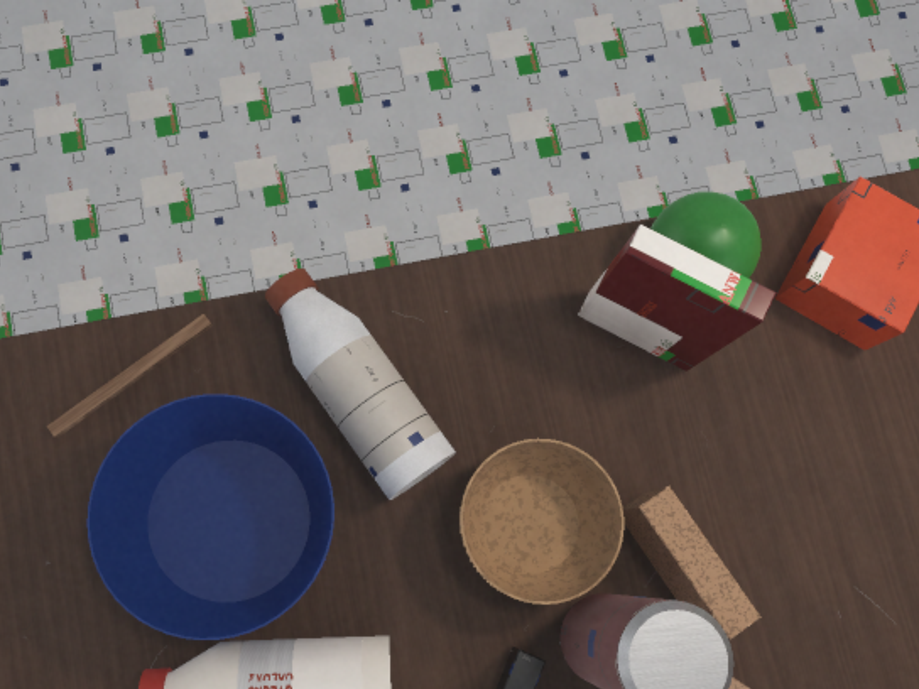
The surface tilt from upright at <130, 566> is 20 deg.
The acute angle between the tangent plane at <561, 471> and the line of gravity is 33 deg.
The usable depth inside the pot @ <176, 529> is 0.056 metres.
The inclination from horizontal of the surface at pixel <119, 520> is 71 deg.
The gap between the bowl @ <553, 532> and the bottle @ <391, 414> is 0.017 metres.
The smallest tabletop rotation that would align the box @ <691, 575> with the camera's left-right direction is 56 deg.
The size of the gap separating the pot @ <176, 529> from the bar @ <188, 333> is 0.050 metres.
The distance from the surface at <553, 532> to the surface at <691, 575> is 0.084 metres.
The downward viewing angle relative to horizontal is 74 deg.
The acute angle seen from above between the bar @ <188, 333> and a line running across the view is 39 deg.
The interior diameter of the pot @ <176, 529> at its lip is 0.129 metres.
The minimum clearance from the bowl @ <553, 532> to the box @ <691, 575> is 0.009 metres.
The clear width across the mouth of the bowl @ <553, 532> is 0.089 metres.
